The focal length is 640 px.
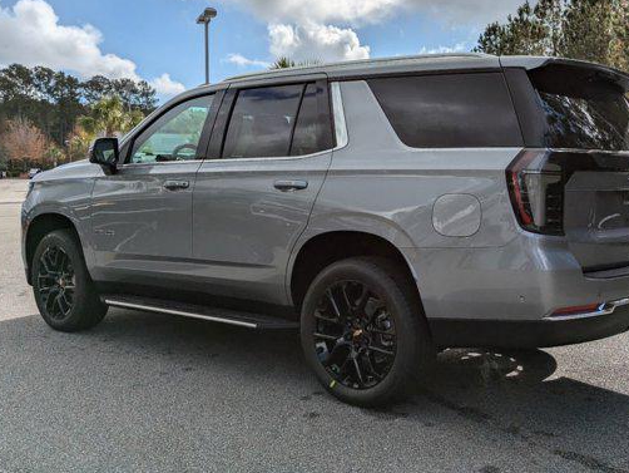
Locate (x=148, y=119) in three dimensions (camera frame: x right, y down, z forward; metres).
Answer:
(-1.23, -0.87, 4.76)

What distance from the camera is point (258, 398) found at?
12.3 feet

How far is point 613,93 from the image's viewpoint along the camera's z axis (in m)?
3.63

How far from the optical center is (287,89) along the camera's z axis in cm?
402

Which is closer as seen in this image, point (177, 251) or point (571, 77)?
point (571, 77)

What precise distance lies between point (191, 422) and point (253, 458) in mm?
571

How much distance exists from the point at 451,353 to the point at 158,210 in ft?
7.55

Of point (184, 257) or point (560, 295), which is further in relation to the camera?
point (184, 257)

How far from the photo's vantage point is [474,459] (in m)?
2.90

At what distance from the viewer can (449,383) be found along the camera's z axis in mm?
3949

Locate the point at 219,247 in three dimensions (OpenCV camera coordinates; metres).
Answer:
(-0.60, 0.07, 4.07)

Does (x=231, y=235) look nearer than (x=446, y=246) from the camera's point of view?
No

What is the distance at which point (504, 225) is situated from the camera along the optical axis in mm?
2970

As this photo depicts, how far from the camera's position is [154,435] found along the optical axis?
10.6 ft

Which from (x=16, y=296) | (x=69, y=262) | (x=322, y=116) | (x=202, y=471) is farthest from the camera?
(x=16, y=296)

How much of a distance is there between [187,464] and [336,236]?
1.42m

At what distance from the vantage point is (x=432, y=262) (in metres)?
3.17

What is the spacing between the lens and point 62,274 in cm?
528

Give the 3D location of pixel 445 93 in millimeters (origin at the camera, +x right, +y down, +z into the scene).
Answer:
(692, -755, 3314)

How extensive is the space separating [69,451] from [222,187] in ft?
5.67

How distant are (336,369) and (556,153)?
1690mm

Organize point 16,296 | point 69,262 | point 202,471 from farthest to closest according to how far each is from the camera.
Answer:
point 16,296, point 69,262, point 202,471

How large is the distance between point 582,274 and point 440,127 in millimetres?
1014
